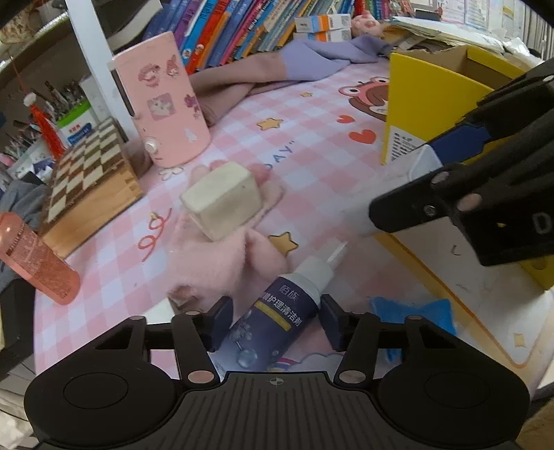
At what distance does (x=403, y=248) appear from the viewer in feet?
0.602

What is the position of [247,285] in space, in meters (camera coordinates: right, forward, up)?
(-0.023, 0.186, -0.033)

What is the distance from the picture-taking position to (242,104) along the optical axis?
1.260 feet

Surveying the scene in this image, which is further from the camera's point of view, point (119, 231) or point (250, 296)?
point (119, 231)

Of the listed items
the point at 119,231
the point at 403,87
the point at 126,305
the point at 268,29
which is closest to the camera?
the point at 403,87

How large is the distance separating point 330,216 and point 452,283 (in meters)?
0.114

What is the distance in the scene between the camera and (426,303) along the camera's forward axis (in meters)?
0.155

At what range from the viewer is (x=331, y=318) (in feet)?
0.359

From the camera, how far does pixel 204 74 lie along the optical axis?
1.211 feet

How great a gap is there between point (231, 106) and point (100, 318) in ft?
1.142

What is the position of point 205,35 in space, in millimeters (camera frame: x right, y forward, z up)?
(-148, 392, 419)

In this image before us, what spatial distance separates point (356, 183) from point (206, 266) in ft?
0.508

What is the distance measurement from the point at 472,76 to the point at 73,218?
1.844 feet

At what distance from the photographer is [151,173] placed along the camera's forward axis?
0.993ft

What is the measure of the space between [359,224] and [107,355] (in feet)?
0.394

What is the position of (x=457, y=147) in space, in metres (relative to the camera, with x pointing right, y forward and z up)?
(0.095, 0.107, 0.049)

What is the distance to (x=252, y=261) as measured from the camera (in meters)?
0.184

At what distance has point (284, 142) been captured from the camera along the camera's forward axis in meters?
0.291

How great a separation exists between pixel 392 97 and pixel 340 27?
476 mm

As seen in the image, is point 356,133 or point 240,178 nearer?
point 240,178

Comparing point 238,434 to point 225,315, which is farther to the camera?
point 225,315

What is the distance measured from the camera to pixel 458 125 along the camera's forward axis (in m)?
0.100

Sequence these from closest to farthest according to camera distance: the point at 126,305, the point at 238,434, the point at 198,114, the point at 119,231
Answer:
the point at 238,434 → the point at 126,305 → the point at 119,231 → the point at 198,114
